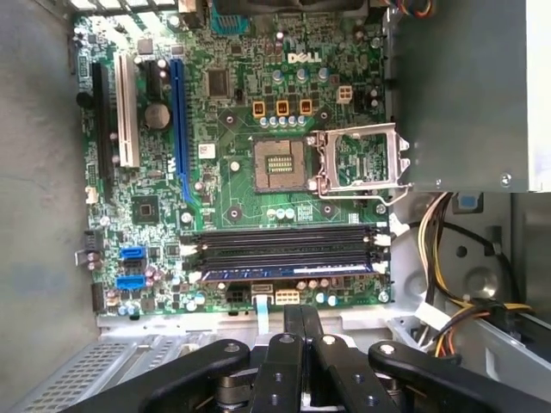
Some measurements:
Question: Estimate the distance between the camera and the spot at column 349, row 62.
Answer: 0.269 m

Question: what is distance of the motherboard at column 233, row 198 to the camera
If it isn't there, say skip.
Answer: 0.275 m

